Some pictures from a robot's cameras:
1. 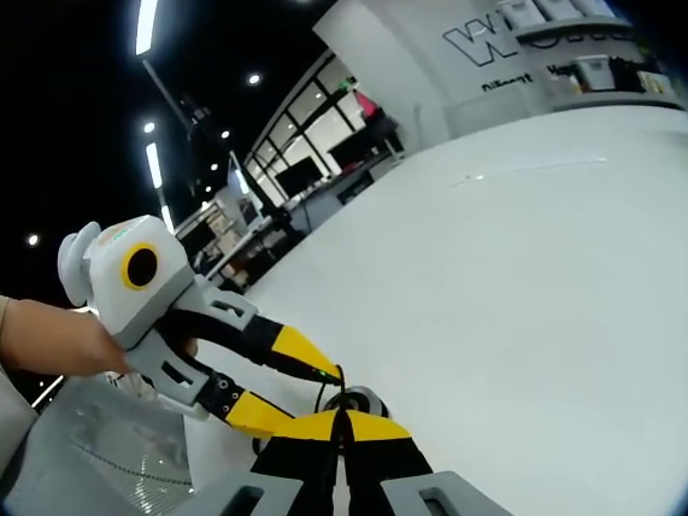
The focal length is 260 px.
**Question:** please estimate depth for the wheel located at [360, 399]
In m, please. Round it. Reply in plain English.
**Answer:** Relative to the camera, the wheel located at [360, 399] sits at a depth of 0.13 m.

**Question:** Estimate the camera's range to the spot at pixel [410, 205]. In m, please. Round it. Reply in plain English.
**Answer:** The z-distance from the camera to the spot at pixel [410, 205] is 0.46 m.

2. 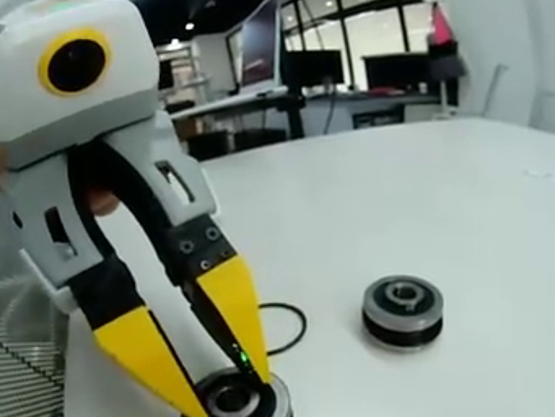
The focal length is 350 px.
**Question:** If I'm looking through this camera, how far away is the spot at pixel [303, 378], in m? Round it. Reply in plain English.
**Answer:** Looking through the camera, the spot at pixel [303, 378] is about 0.14 m away.

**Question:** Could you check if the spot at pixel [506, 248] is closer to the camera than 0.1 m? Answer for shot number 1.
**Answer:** No.

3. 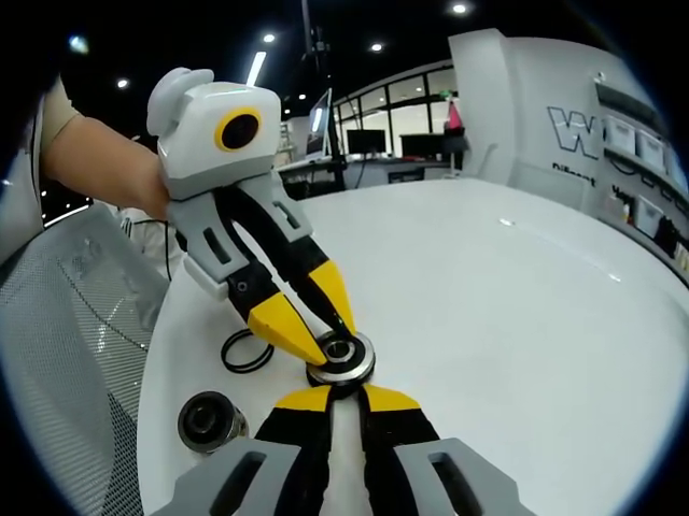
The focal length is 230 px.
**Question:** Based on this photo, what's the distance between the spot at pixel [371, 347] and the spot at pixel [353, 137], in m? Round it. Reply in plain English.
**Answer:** In the real scene, the spot at pixel [371, 347] and the spot at pixel [353, 137] are separated by 2.52 m, point to point.

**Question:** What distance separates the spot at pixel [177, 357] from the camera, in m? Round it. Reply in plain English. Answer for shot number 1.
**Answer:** The depth at the spot at pixel [177, 357] is 0.12 m.

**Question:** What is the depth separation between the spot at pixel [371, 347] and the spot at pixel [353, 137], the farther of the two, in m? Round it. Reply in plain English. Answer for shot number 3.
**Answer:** Along the optical axis, the spot at pixel [353, 137] is offset behind the spot at pixel [371, 347] by 2.02 m.

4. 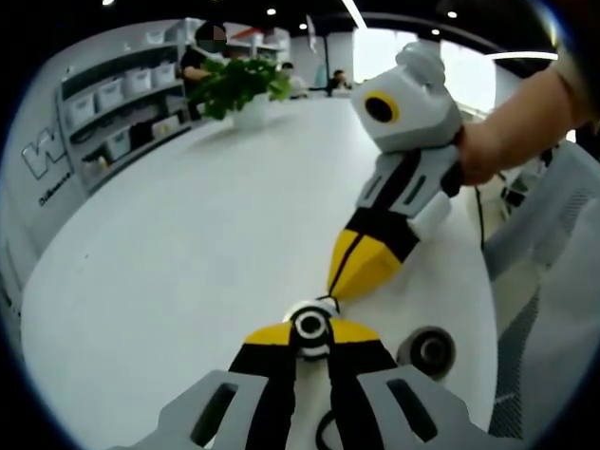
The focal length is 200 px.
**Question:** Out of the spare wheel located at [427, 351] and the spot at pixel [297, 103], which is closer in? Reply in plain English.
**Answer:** Between the spot at pixel [297, 103] and the spare wheel located at [427, 351], the nearer to the camera turns out to be the spare wheel located at [427, 351].

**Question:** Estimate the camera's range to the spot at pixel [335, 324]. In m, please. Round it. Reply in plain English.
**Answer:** The camera sees the spot at pixel [335, 324] at a depth of 0.10 m.

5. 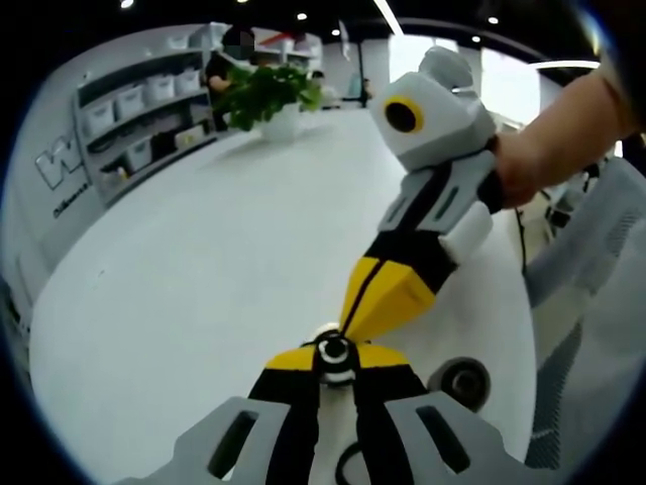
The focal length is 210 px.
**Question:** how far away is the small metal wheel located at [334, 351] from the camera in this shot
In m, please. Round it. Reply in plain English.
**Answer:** The range from the camera to the small metal wheel located at [334, 351] is 0.12 m.

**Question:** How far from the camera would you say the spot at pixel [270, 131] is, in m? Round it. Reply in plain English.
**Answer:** Along the camera's viewing axis, the spot at pixel [270, 131] is 0.61 m out.

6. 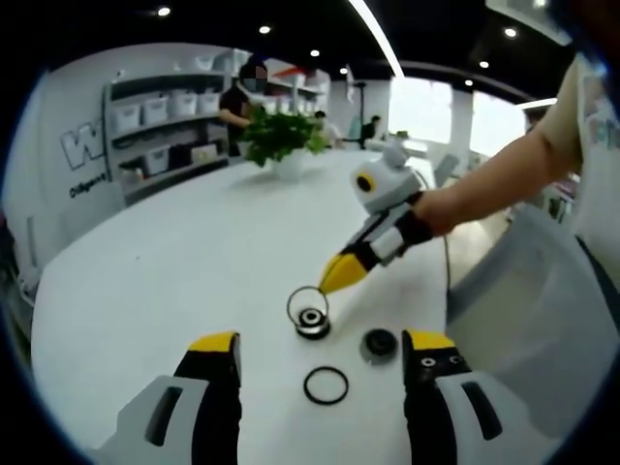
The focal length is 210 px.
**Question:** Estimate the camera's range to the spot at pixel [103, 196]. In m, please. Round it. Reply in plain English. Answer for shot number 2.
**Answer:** The spot at pixel [103, 196] is at a depth of 0.17 m.

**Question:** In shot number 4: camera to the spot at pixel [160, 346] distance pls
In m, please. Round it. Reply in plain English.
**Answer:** Looking through the camera, the spot at pixel [160, 346] is about 0.12 m away.

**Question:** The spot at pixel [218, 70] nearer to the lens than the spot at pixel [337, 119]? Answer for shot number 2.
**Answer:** No.

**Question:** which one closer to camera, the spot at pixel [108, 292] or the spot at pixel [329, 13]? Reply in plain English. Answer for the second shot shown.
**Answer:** Out of the spot at pixel [108, 292] and the spot at pixel [329, 13], closest to the camera is the spot at pixel [108, 292].

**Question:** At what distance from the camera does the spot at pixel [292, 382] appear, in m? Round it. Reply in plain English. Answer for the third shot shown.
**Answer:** The depth of the spot at pixel [292, 382] is 0.13 m.

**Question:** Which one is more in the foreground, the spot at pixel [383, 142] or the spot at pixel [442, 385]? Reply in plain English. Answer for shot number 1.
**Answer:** Of the spot at pixel [383, 142] and the spot at pixel [442, 385], the camera is closer to the spot at pixel [442, 385].

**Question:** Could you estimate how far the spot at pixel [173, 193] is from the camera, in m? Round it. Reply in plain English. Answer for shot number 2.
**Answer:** The camera sees the spot at pixel [173, 193] at a depth of 0.14 m.

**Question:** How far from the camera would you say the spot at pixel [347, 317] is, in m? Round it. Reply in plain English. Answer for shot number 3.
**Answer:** The camera sees the spot at pixel [347, 317] at a depth of 0.14 m.

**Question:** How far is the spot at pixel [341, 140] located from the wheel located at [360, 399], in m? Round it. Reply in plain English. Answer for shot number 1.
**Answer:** The real-world distance between the spot at pixel [341, 140] and the wheel located at [360, 399] is approximately 3.71 m.

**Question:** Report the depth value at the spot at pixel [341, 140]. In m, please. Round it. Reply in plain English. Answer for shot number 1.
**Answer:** Relative to the camera, the spot at pixel [341, 140] sits at a depth of 3.39 m.

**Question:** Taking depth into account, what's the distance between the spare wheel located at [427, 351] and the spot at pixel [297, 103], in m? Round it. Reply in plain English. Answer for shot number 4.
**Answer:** The spare wheel located at [427, 351] and the spot at pixel [297, 103] sit about 1.43 m from each other.

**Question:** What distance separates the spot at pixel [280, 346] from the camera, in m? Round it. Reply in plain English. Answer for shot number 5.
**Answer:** The spot at pixel [280, 346] lies at roughly 0.14 m from the camera.

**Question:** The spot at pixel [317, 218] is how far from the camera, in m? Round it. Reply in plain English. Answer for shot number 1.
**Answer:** Along the camera's viewing axis, the spot at pixel [317, 218] is 2.08 m out.

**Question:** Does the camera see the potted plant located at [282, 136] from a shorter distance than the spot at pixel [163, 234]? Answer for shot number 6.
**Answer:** No.

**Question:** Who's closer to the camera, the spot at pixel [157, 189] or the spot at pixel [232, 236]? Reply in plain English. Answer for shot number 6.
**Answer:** The spot at pixel [157, 189] and the spot at pixel [232, 236] differ in depth, and the closer of them is the spot at pixel [232, 236].

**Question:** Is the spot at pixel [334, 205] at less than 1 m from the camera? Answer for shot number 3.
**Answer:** Yes.

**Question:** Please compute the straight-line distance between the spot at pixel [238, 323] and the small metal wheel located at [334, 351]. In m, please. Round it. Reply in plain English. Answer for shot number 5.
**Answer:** The direct distance between the spot at pixel [238, 323] and the small metal wheel located at [334, 351] works out to 0.09 m.

